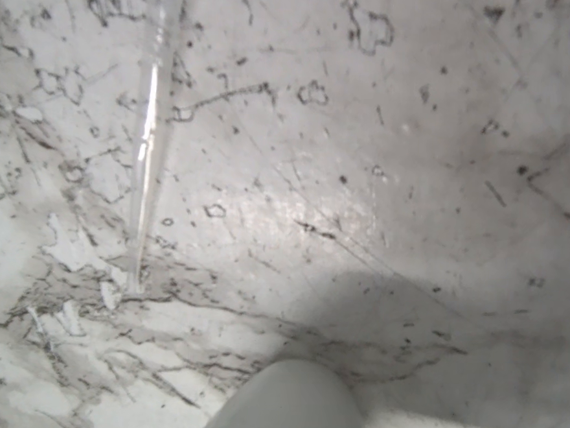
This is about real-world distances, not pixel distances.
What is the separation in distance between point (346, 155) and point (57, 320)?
105 mm

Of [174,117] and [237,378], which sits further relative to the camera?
[237,378]

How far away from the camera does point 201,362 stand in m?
0.127

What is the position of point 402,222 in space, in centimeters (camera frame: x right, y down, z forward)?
(2.5, 0.2, 8.9)

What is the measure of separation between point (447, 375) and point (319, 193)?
0.051 metres

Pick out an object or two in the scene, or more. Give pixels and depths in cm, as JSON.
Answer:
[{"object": "small white cup", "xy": [274, 424], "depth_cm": 8.5}]

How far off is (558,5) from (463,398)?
81 mm

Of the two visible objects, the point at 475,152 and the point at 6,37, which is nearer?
the point at 475,152

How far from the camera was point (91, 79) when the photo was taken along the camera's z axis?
0.109 m

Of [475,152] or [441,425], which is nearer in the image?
[475,152]

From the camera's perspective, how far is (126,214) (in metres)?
0.118

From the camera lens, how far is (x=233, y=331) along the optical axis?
0.118 meters

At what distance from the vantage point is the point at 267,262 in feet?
0.349

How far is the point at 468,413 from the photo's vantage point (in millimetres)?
98

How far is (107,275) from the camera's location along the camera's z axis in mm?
129

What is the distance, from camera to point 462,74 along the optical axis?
7.6 centimetres

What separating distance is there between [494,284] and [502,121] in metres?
0.032

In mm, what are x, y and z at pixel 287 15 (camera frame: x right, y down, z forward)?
(1, -35, 85)
